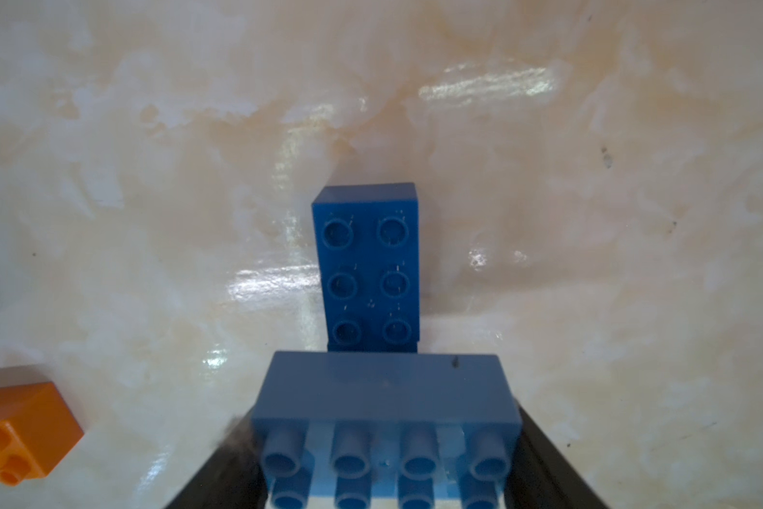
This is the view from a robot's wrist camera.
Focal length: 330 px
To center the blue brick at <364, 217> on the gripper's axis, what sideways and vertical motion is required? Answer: left: 0.6 centimeters and up: 4.9 centimeters
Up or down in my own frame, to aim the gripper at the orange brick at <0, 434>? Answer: down
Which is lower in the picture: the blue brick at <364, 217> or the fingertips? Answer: the fingertips
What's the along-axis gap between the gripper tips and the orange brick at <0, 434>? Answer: roughly 2.0 centimeters
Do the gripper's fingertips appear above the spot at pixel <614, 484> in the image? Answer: yes
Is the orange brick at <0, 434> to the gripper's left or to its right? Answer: left
